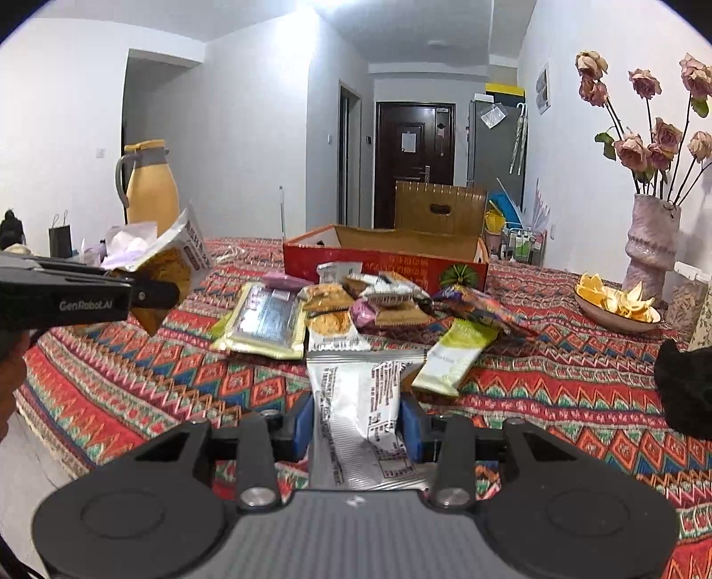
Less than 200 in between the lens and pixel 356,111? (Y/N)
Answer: Y
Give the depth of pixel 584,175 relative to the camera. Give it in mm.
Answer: Around 1148 mm
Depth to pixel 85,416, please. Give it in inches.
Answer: Around 8.7 in
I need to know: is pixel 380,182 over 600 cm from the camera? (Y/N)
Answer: N
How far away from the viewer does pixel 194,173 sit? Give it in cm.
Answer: Around 308.0 cm
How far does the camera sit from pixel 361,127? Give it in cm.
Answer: Around 389.8 cm
